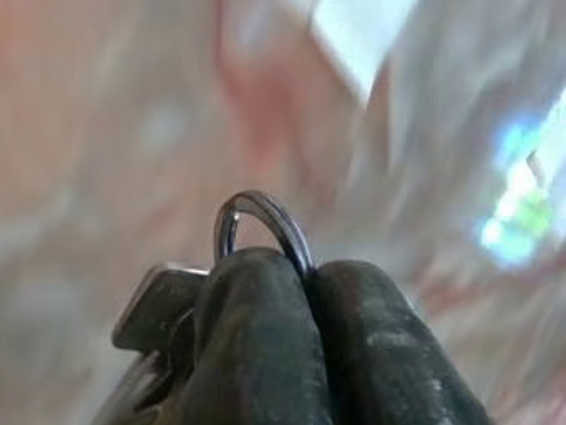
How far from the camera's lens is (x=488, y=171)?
265mm

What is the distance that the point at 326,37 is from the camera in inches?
6.63

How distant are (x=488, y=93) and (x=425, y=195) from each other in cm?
4.0

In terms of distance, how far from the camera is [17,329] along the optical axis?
5.82 inches

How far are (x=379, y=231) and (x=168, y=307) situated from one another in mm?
109

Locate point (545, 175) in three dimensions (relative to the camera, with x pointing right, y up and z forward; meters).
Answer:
(0.114, 0.016, 0.301)

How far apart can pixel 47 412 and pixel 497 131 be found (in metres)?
0.183

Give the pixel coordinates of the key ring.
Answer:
(261, 224)

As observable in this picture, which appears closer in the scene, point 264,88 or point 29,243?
point 29,243

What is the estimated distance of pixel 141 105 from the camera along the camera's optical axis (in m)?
0.143

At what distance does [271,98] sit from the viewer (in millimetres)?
167

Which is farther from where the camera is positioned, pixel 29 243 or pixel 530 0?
pixel 530 0

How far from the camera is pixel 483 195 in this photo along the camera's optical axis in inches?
10.76

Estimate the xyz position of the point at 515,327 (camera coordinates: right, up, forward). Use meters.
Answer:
(0.132, -0.066, 0.386)

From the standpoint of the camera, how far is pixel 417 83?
0.205m

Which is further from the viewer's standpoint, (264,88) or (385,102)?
(385,102)

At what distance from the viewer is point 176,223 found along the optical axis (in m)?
0.166

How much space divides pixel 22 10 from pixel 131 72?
0.086ft
